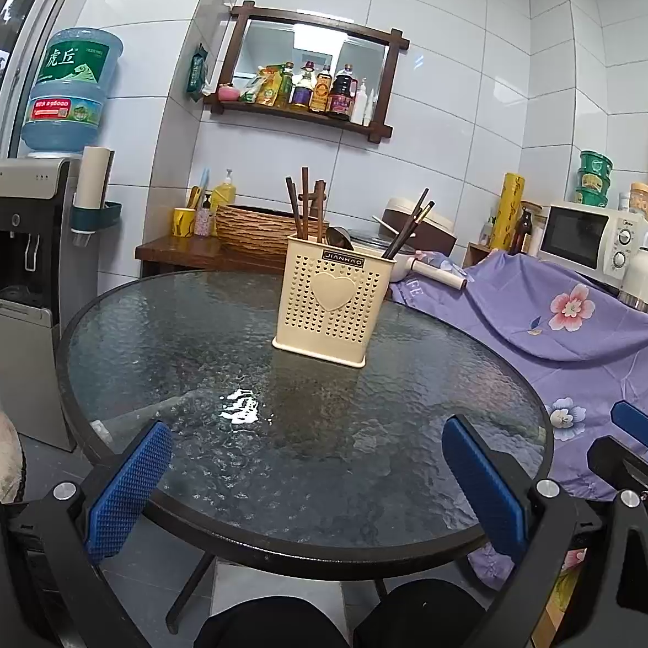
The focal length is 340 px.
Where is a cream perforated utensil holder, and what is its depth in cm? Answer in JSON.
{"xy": [334, 290], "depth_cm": 43.5}
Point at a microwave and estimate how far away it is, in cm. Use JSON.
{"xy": [591, 240], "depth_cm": 79.6}
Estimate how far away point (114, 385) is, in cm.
31.0
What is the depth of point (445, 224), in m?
1.211
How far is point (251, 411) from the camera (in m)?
0.331
